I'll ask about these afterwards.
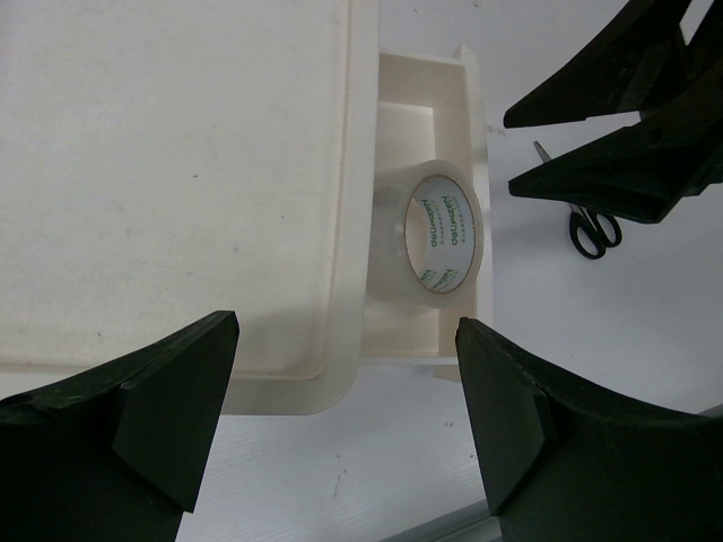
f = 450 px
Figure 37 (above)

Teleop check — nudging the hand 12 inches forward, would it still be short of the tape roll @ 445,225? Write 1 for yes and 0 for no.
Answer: 0
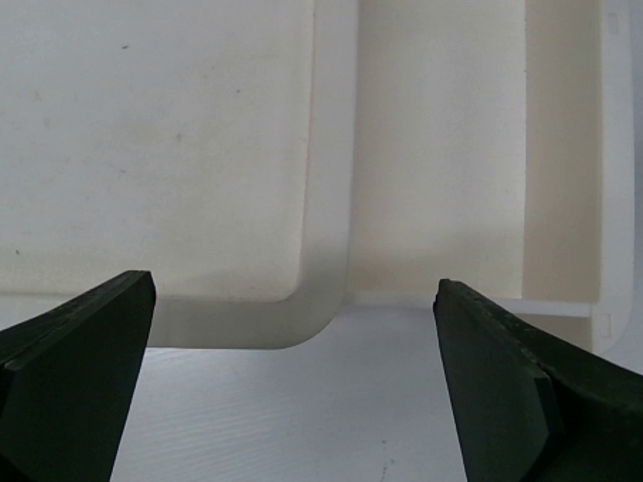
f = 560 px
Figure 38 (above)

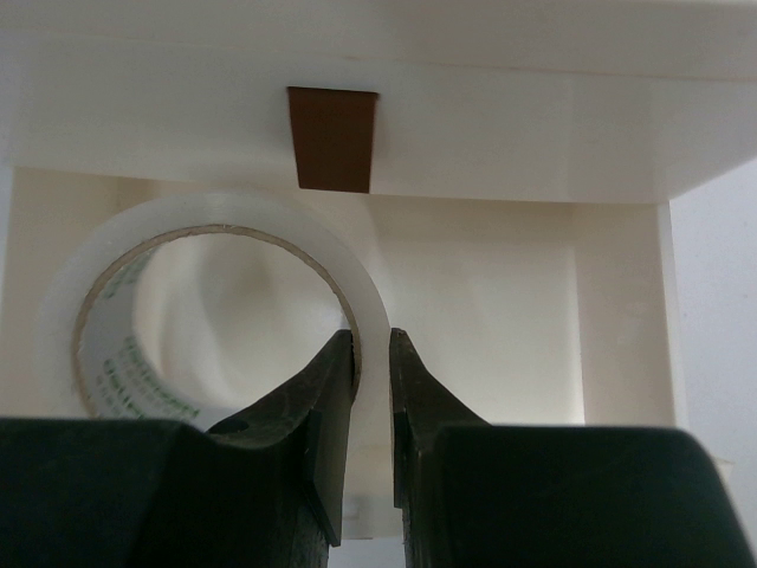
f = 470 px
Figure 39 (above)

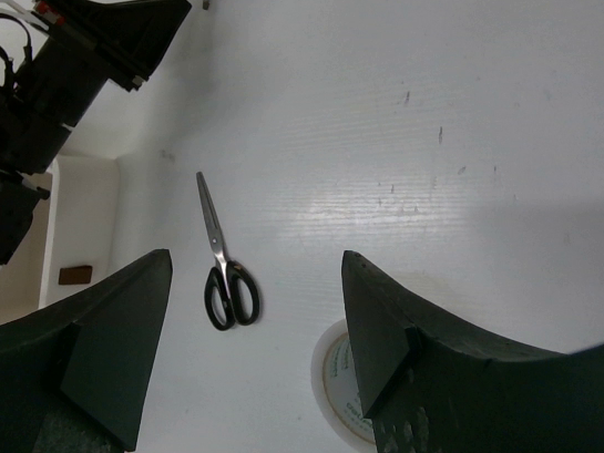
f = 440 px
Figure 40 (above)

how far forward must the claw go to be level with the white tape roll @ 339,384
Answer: approx. 0.9 inches
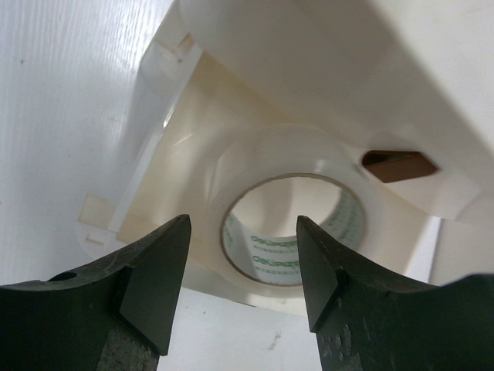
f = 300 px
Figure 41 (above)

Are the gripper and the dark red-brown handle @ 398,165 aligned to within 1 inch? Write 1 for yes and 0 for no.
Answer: 0
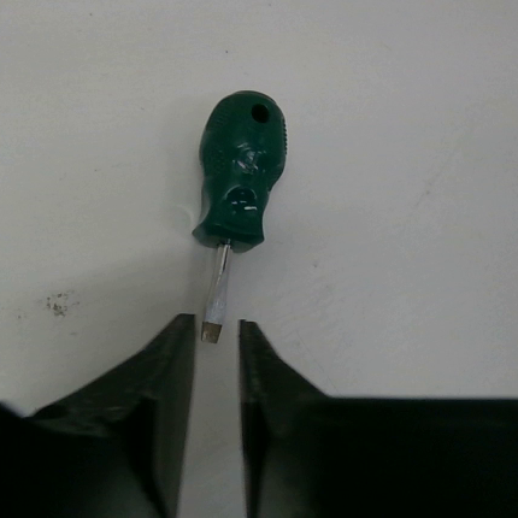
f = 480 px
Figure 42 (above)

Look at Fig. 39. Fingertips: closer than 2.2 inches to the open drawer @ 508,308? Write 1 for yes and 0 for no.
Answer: 0
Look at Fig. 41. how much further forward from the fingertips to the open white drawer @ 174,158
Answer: approx. 5.1 inches
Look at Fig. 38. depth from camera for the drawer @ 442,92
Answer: approx. 11.2 inches
